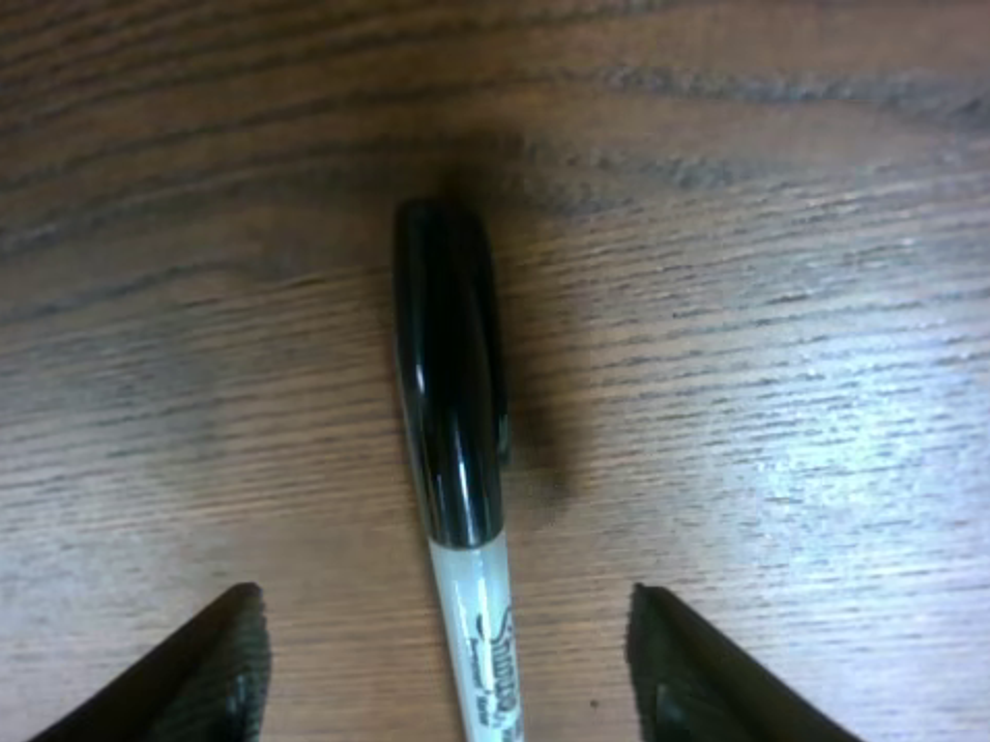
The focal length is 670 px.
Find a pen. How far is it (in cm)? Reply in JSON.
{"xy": [450, 363], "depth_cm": 9.0}
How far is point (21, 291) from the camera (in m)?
0.105
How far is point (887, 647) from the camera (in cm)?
11.9
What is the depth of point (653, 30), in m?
0.081
